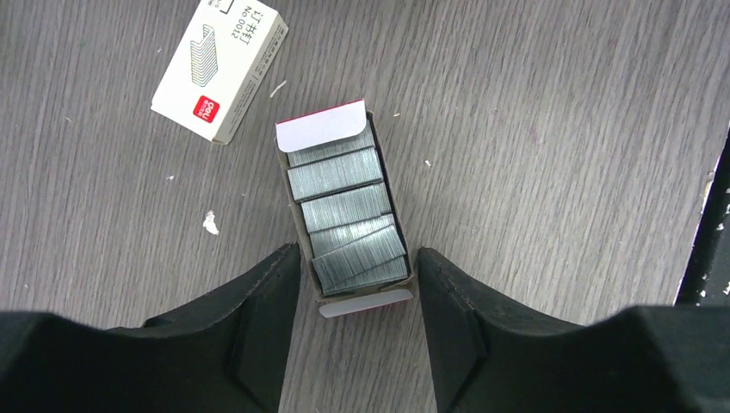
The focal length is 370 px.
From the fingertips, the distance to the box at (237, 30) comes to 9.8 cm.
